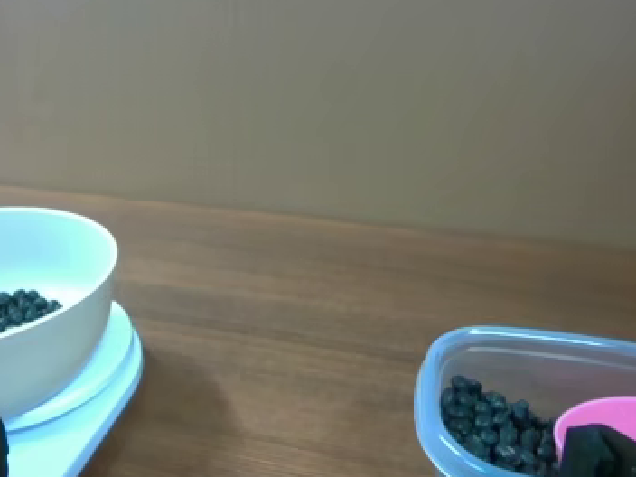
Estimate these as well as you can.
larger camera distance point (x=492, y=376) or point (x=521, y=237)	point (x=521, y=237)
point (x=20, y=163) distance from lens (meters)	0.692
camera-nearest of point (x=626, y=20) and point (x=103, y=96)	point (x=626, y=20)
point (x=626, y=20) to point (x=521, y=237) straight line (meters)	0.221
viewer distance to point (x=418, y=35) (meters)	0.555
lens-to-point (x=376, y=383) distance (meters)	0.400
